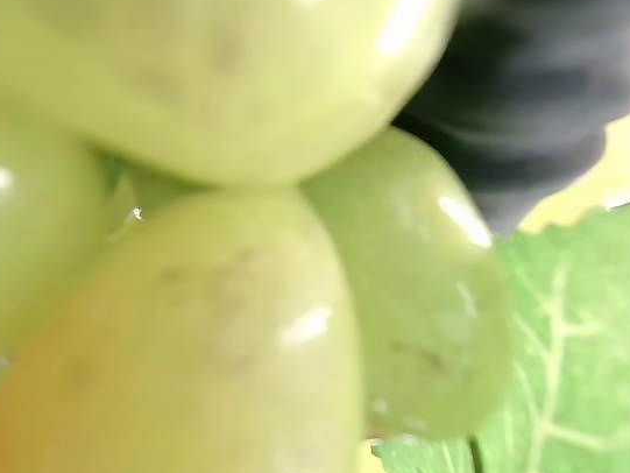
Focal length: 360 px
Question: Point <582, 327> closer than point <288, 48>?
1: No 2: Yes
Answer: 1

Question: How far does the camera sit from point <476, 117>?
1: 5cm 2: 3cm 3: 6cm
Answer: 3

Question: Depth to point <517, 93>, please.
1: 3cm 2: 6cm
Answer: 2

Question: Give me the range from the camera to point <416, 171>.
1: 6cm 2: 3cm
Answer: 1

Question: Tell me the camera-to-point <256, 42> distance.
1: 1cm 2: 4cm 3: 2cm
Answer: 2

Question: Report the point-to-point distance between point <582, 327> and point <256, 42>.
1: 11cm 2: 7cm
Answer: 1

